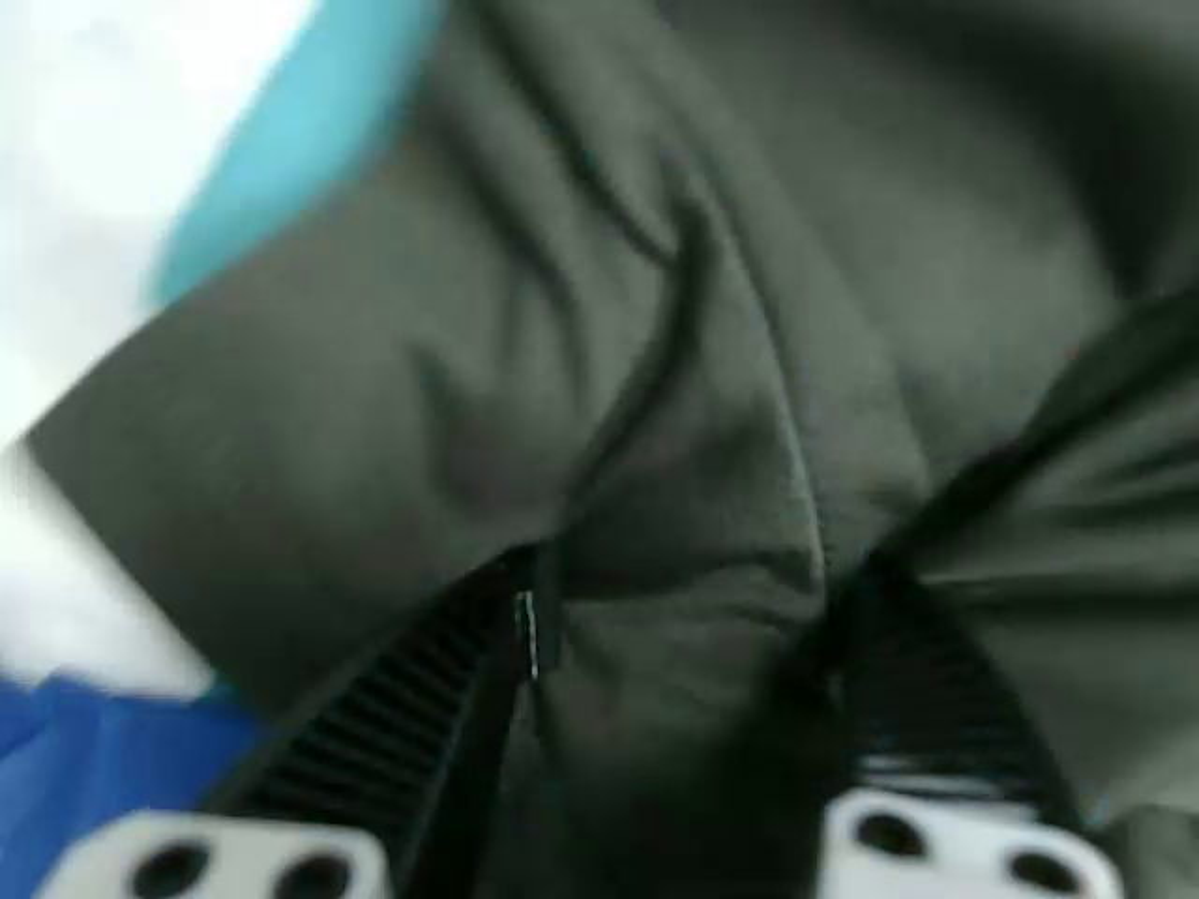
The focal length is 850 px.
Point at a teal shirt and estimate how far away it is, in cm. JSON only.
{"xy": [302, 152], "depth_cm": 11.5}
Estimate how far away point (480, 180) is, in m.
0.11
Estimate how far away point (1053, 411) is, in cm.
11.4
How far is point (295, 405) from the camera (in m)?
0.12
